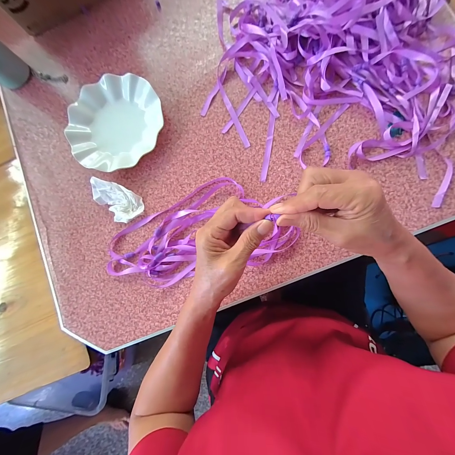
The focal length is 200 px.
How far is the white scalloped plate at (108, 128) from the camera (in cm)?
38.7
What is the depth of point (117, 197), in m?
0.356
